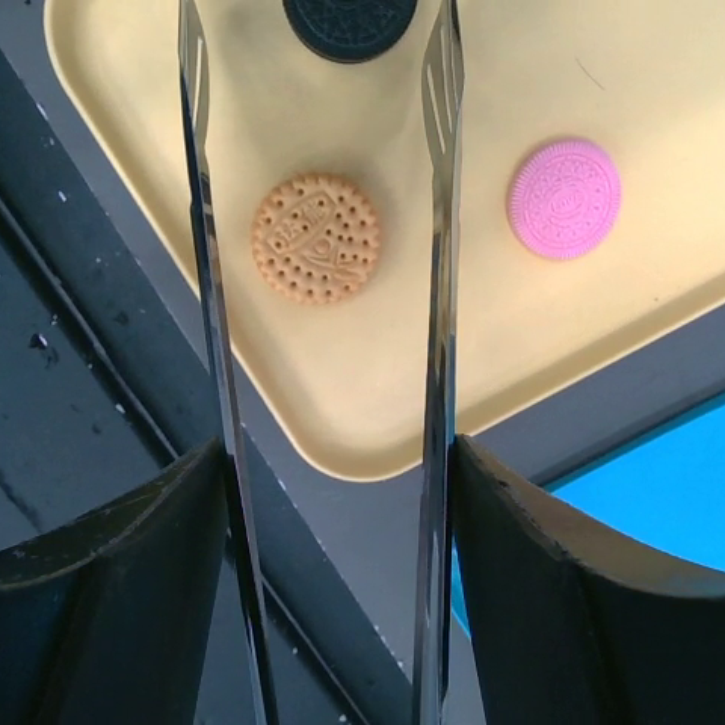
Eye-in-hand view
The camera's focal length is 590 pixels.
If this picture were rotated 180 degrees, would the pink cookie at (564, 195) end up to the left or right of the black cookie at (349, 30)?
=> left
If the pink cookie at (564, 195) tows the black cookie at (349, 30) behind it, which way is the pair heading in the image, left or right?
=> right
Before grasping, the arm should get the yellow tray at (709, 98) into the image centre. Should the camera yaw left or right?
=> right
